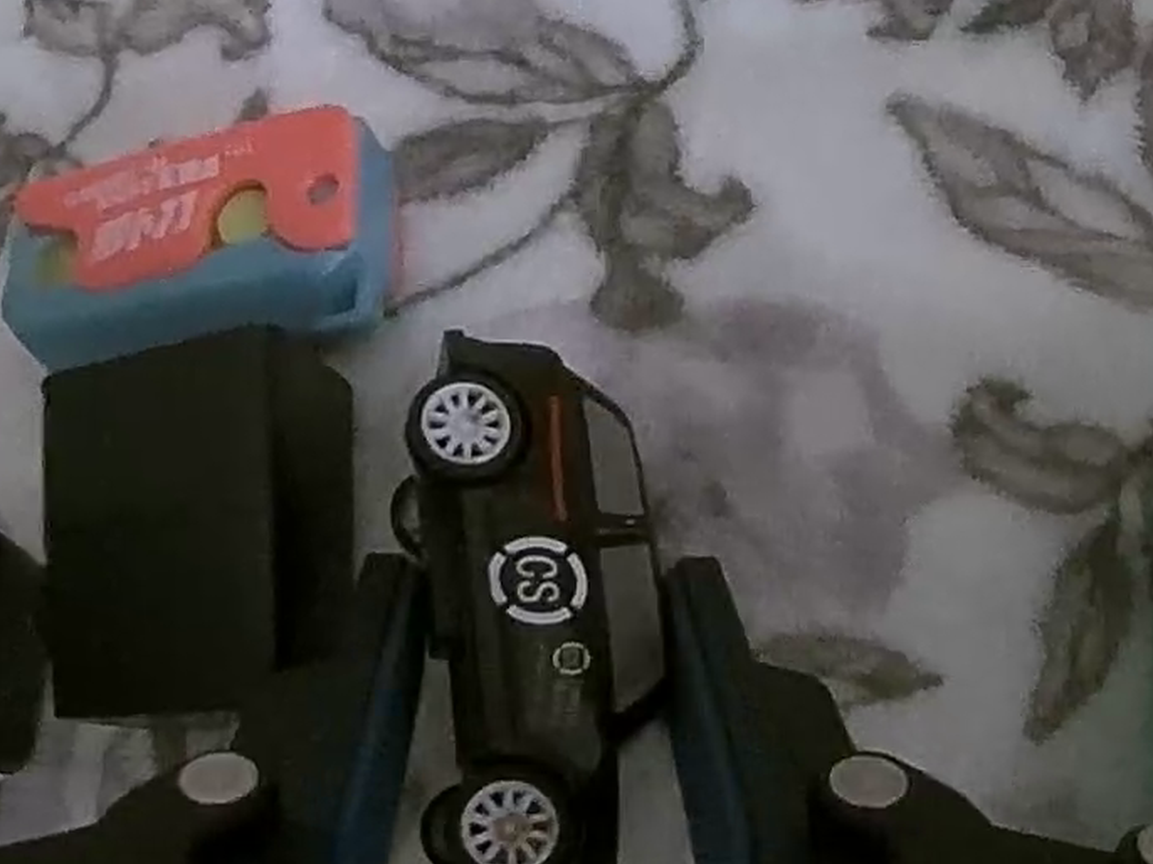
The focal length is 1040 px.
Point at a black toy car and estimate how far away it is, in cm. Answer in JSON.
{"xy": [523, 513], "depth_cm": 10.9}
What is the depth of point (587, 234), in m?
0.163
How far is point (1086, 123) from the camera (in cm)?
14.6
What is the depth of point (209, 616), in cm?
11.8
